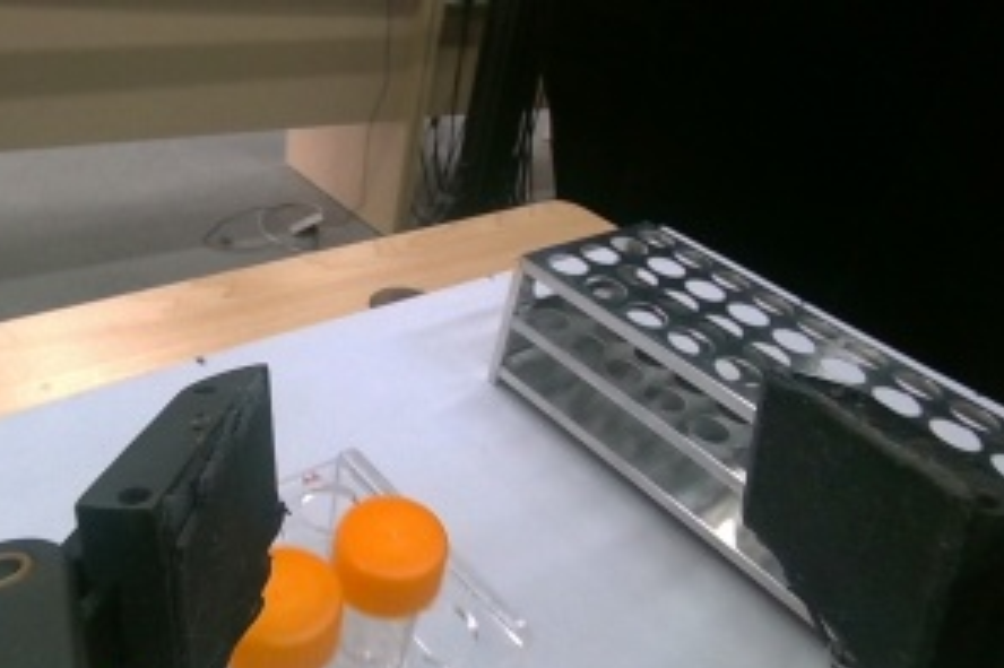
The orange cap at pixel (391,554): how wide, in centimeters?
Approximately 2.0 cm
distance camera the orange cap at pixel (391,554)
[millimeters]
Approximately 130 mm
